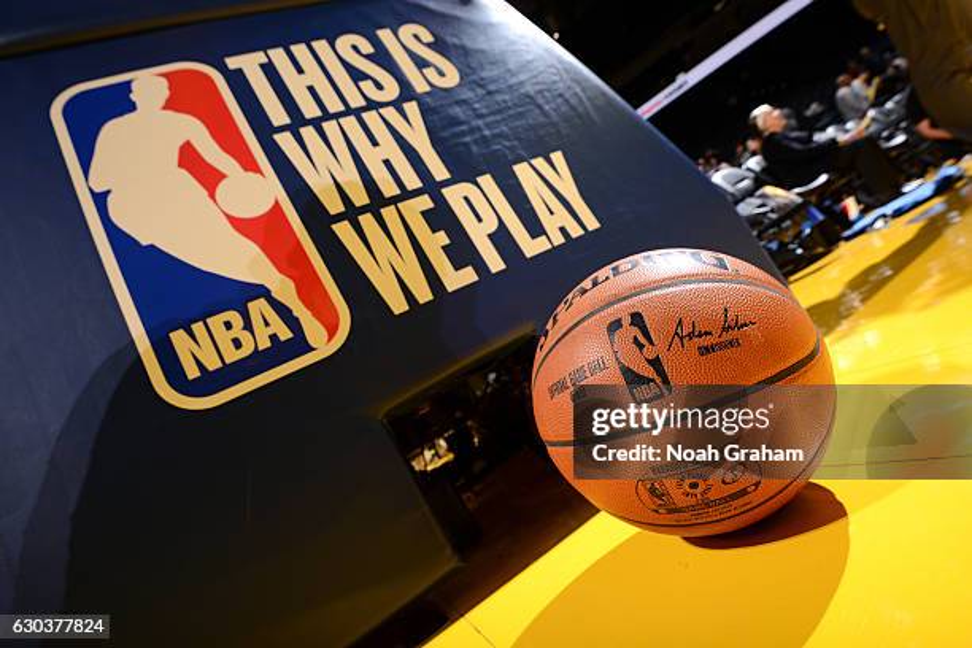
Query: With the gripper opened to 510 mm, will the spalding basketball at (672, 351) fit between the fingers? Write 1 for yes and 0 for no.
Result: 1
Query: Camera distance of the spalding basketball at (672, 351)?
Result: It's 0.523 m away.
